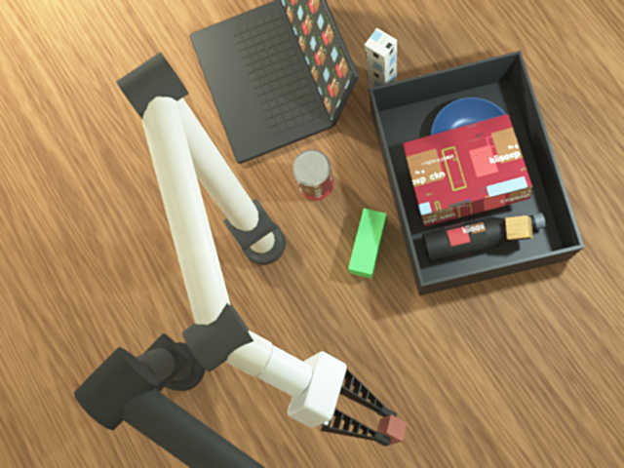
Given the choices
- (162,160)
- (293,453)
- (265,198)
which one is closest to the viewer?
(162,160)

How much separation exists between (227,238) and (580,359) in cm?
72.9

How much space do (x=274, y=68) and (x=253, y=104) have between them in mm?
92

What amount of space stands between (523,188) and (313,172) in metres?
0.391

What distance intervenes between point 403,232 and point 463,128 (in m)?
0.233

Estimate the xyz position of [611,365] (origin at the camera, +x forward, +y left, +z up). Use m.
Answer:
(1.440, -0.564, -0.247)

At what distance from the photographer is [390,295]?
1.510 metres

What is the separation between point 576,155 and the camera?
60.59 inches

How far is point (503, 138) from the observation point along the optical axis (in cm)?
143.6

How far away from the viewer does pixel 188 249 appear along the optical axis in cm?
101.9

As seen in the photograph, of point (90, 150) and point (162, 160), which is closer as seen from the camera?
point (162, 160)

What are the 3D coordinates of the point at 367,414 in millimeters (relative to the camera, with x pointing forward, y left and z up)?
(1463, -105, -346)

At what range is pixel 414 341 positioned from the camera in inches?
58.48

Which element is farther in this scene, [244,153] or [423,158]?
[244,153]

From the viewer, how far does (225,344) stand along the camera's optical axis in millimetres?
1010

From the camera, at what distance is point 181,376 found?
144.8 cm

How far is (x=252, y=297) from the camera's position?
153.7cm
